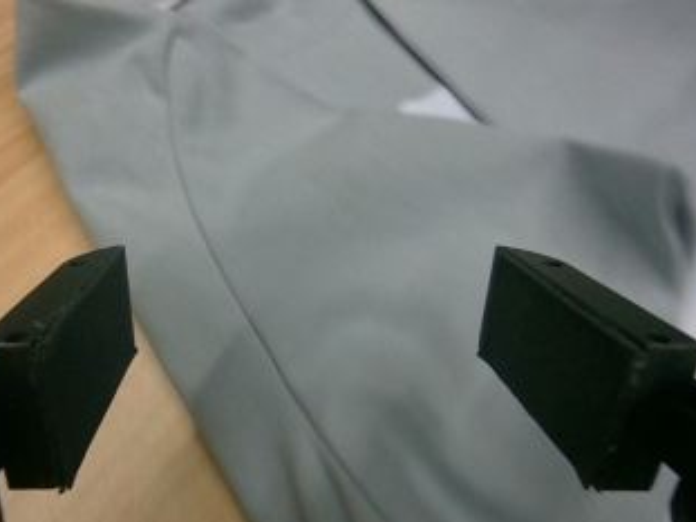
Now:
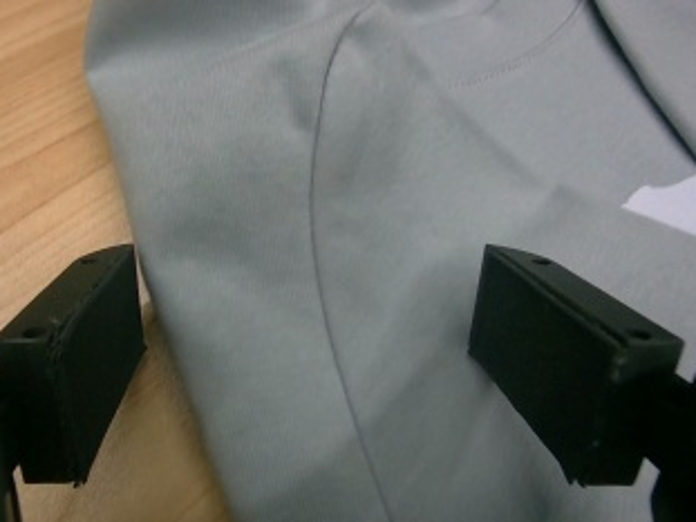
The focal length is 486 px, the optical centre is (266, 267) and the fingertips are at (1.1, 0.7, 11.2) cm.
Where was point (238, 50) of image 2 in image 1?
[110, 56]
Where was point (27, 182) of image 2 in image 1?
out of view
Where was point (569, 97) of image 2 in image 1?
[353, 56]
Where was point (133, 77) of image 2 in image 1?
[50, 89]
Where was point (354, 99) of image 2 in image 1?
[189, 72]
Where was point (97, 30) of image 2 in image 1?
[20, 62]
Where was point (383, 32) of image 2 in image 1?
[203, 31]
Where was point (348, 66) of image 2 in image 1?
[181, 53]
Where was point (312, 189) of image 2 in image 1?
[170, 131]
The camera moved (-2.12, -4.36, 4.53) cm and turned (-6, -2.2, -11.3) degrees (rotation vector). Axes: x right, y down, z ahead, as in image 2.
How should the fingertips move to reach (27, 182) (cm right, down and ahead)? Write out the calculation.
Same point in image 1: out of view, so can't triangulate
Depth by eye ≈ 11.8 cm
Right of the camera = (x - centre x) * depth / focal length = (27 - 266) * 11.8 / 486 = -5.8 cm
Down from the camera = (y - centre y) * depth / focal length = (182 - 267) * 11.8 / 486 = -2.1 cm
Offset = (right, down, depth) - fingertips = (-5.8, -2.1, 11.8) - (1.1, 0.7, 11.2) = (-6.9, -2.8, 0.6) cm
Would closing now pinch that exact spot? no
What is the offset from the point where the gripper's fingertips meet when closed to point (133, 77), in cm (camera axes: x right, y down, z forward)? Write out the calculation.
Same point in image 1: (50, 89)
Lens distortion: small
With the camera's turn undone = (50, 89) rotated by (6, 2.2, 11.3) degrees = (107, -7)
Shift in y = -7 - 77 = -84 px
Pixels from centre = -7 - 267 = -274 px
Depth = (focal length * move down - pixels from centre * move ahead) / shift = (486 * (-4.36) - (-274) * 4.53) / (-84) = (-2118.96 - (-1241.22)) / (-84) = -877.74 / (-84) = 10.4 cm
Right of the camera = (x - centre x) * depth / focal length = (133 - 266) * 10.4 / 486 = -2.8 cm
Down from the camera = (y - centre y) * depth / focal length = (77 - 267) * 10.4 / 486 = -4.1 cm
Offset = (right, down, depth) - fingertips = (-2.8, -4.1, 10.4) - (1.1, 0.7, 11.2) = (-3.9, -4.8, -0.8) cm
Would closing now pinch that exact spot? no
